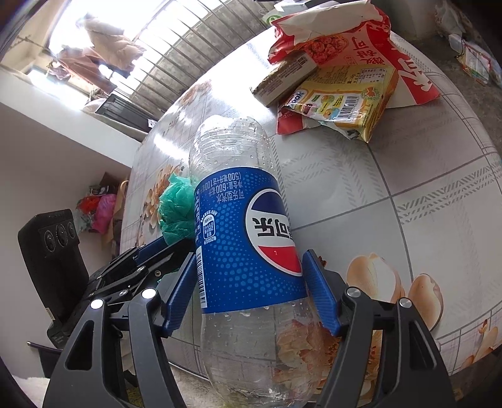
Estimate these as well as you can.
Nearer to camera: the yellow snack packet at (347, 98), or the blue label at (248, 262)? the blue label
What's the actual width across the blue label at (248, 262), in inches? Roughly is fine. 2 inches
